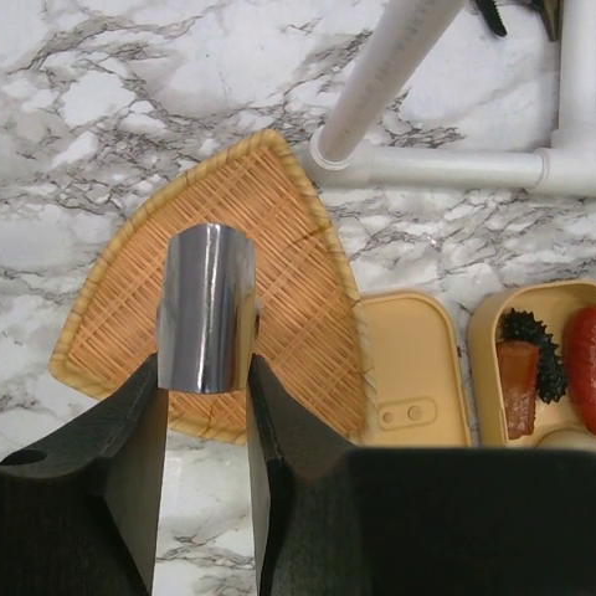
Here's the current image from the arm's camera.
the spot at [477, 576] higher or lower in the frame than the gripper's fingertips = lower
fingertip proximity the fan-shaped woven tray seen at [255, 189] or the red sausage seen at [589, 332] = fan-shaped woven tray
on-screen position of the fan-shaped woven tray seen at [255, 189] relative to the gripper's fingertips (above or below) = above
